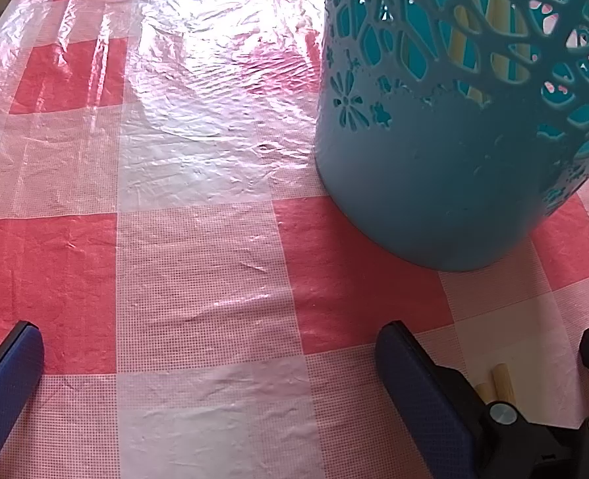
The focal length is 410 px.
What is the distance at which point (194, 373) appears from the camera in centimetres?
10.9

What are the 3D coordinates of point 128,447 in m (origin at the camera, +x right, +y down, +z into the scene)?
(-0.042, 0.058, 0.094)

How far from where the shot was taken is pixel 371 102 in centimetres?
10.2

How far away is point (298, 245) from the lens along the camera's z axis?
0.137m

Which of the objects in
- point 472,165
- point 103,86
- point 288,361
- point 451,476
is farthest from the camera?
point 103,86

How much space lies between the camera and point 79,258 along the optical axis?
0.391 feet

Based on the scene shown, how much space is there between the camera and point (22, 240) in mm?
117

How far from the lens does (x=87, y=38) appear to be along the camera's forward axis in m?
0.177

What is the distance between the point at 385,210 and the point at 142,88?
0.118 meters

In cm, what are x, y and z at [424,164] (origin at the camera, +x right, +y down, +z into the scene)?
(3.5, -1.9, 10.4)

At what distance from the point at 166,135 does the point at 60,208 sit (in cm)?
5.1

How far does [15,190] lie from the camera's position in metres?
0.125

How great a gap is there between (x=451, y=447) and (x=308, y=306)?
65mm

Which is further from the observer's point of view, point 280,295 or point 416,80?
point 280,295

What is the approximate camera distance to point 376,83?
0.316 feet

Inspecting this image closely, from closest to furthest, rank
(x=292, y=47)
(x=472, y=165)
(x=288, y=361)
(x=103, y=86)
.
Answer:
(x=472, y=165)
(x=288, y=361)
(x=103, y=86)
(x=292, y=47)

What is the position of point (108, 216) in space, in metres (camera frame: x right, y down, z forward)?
(-0.064, -0.008, 0.129)

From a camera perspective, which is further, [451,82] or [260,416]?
[260,416]

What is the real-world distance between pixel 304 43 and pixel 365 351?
15.7 cm

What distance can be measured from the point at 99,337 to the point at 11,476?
5.3cm

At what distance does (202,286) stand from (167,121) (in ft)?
0.245

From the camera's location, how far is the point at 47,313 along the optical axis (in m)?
0.108
